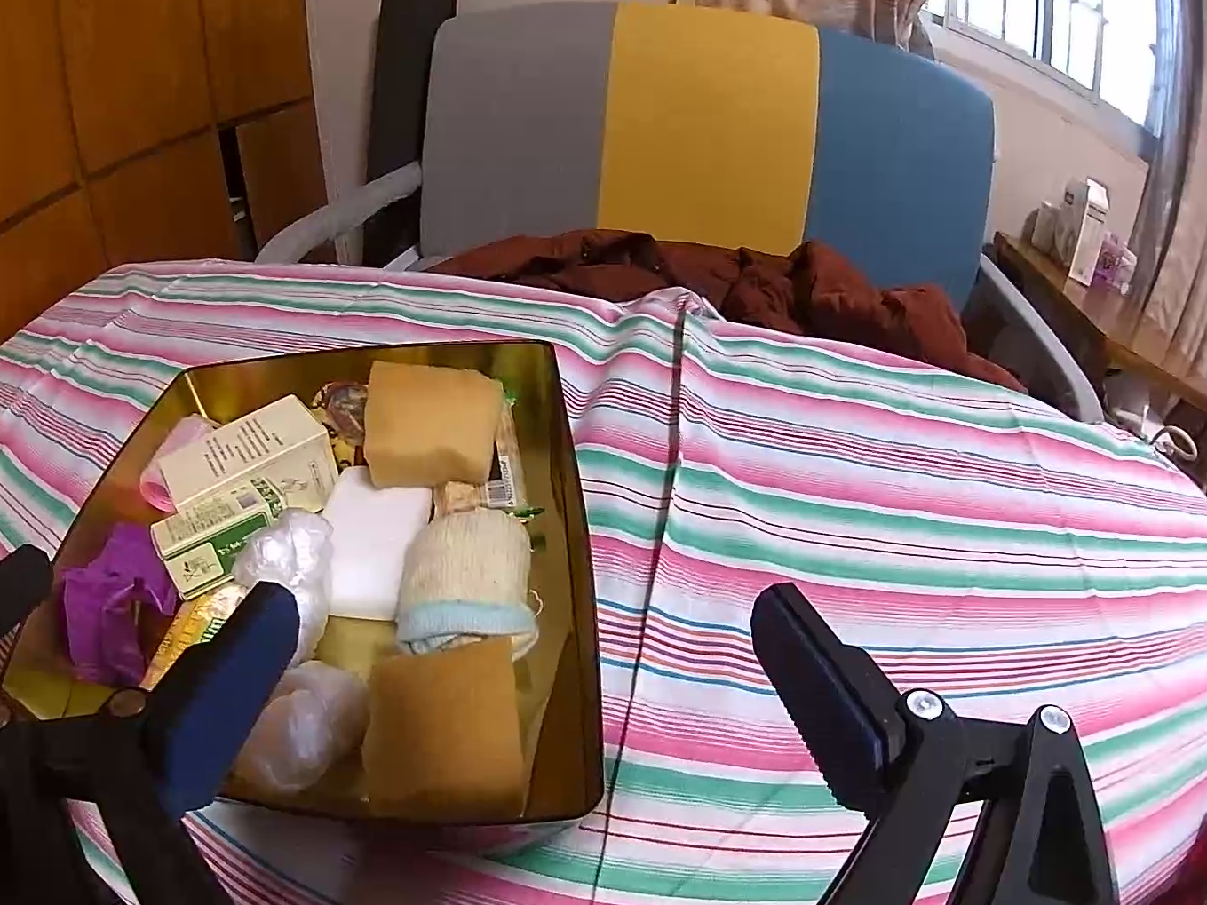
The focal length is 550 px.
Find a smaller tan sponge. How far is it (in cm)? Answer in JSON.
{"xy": [429, 422], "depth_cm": 28.1}
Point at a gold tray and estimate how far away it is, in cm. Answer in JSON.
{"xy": [558, 678], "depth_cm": 22.7}
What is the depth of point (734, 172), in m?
0.84
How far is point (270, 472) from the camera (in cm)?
27.3
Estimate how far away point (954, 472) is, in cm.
32.7
